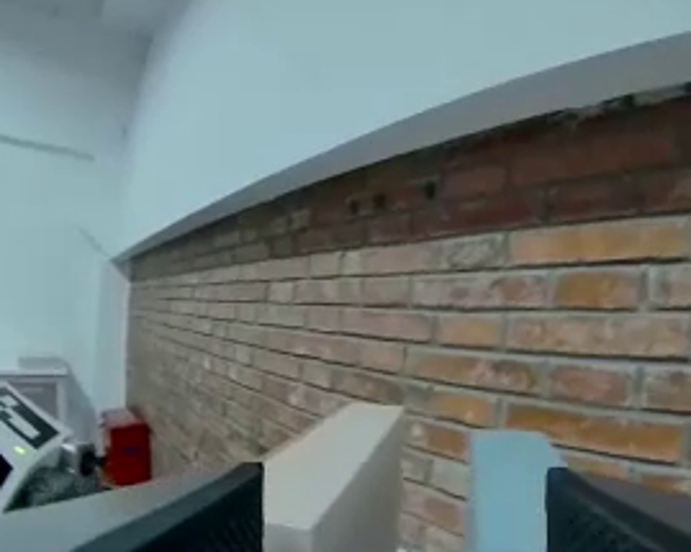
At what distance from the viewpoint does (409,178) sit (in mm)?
677

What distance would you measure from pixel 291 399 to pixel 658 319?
2.479ft

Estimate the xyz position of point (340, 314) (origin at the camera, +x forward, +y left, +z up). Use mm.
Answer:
(782, 11, -78)

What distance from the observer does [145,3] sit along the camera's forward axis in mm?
2293

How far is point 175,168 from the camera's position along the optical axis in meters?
1.372

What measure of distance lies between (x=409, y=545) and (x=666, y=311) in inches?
21.55

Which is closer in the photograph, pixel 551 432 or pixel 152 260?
pixel 551 432

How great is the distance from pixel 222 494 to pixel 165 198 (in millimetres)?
1533

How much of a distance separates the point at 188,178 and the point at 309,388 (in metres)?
0.803

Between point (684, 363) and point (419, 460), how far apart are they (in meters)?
0.419

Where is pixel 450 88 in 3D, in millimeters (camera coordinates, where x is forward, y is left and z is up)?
(443, -126, 235)

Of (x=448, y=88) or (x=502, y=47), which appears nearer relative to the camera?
(x=502, y=47)

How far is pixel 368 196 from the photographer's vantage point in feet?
2.490

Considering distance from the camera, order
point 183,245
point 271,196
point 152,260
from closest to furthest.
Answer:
point 271,196 < point 183,245 < point 152,260

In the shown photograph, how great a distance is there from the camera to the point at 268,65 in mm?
866

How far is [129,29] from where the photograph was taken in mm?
2545

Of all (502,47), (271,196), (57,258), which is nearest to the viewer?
(502,47)

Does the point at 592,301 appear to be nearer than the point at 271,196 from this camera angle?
Yes

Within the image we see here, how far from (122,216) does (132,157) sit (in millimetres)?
367

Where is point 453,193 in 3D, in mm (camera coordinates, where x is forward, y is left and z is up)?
(599, -171, 134)

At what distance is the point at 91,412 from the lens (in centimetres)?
237.2

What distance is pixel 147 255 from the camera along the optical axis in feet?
7.221

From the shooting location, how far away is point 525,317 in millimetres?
482
